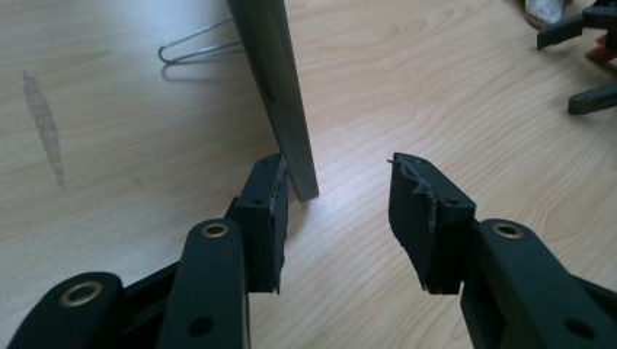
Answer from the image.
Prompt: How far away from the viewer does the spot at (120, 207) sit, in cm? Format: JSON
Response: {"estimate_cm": 17.3}

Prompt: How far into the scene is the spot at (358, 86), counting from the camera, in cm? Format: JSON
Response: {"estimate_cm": 26.2}

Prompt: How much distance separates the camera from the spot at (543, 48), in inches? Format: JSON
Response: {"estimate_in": 14.1}

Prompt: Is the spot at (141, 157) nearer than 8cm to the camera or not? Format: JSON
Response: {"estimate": false}

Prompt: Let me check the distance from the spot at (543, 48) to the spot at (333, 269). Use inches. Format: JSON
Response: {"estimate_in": 14.5}

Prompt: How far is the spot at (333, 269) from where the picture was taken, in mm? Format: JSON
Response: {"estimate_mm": 181}

